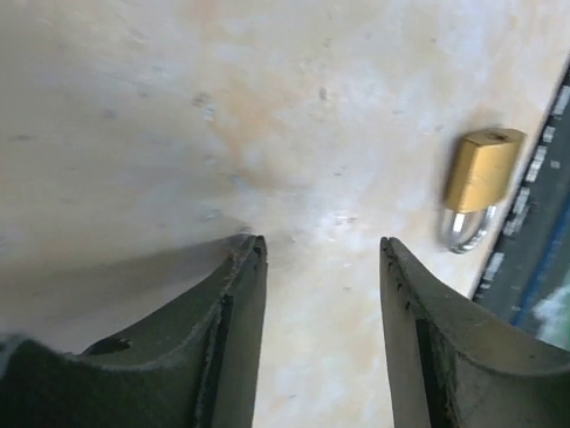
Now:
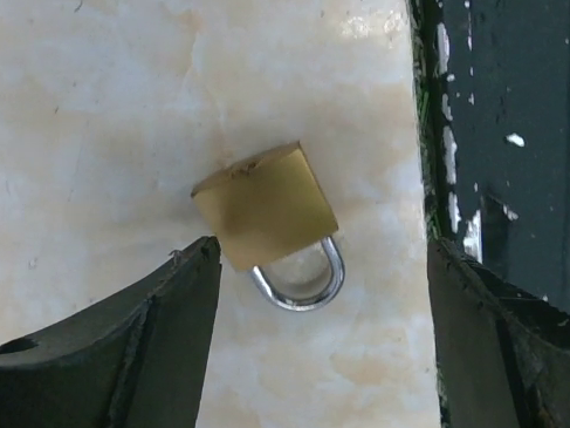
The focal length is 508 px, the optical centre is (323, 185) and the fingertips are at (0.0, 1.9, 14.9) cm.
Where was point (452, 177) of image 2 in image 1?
[532, 177]
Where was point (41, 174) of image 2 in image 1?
[396, 85]
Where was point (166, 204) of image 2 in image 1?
[435, 147]
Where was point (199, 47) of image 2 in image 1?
[506, 43]
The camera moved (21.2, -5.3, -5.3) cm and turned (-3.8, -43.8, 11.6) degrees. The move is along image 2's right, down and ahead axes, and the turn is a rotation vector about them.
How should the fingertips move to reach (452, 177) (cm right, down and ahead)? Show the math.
In image 1: (532, 177)
Lens distortion: small
Corrected for the turn = (532, 177) rotated by (3.8, 43.8, -11.6) degrees = (1450, -64)
Shift in x = 1450 - 452 = 998 px
Pixels from centre = 1450 - 323 = 1127 px
Depth = (focal length * move right - pixels from centre * move ahead) / shift = (508 * 21.2 - 1127 * (-5.3)) / 998 = (10769.6 - (-5973.1)) / 998 = 16742.7 / 998 = 16.8 cm
Right of the camera = (x - centre x) * depth / focal length = (452 - 323) * 16.8 / 508 = 4.3 cm
Down from the camera = (y - centre y) * depth / focal length = (177 - 185) * 16.8 / 508 = -0.3 cm
Offset = (right, down, depth) - fingertips = (4.3, -0.3, 16.8) - (0.0, 1.9, 14.9) = (4.3, -2.2, 1.9) cm
Between the fingers? no
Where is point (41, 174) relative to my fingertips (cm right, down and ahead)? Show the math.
In image 1: (396, 85)
Lens distortion: small
Corrected for the turn = (396, 85) rotated by (3.8, 43.8, -11.6) degrees = (926, -99)
Shift in x = 926 - 41 = 885 px
Pixels from centre = 926 - 323 = 603 px
Depth = (focal length * move right - pixels from centre * move ahead) / shift = (508 * 21.2 - 603 * (-5.3)) / 885 = (10769.6 - (-3195.9)) / 885 = 13965.5 / 885 = 15.8 cm
Right of the camera = (x - centre x) * depth / focal length = (41 - 323) * 15.8 / 508 = -8.8 cm
Down from the camera = (y - centre y) * depth / focal length = (174 - 185) * 15.8 / 508 = -0.3 cm
Offset = (right, down, depth) - fingertips = (-8.8, -0.3, 15.8) - (0.0, 1.9, 14.9) = (-8.8, -2.2, 0.9) cm
Between the fingers? no
